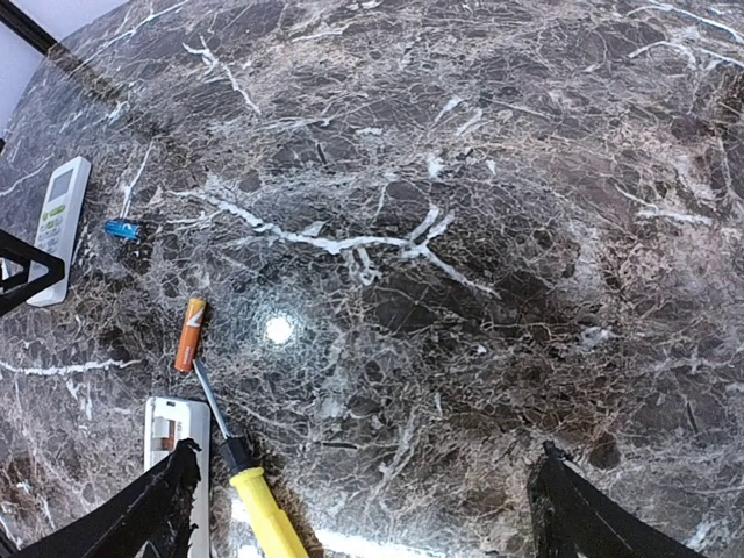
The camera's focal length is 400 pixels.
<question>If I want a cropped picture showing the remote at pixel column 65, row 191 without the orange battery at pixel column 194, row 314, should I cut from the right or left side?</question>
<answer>right</answer>
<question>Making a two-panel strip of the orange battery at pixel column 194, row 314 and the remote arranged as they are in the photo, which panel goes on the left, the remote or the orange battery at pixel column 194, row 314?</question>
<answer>the remote</answer>
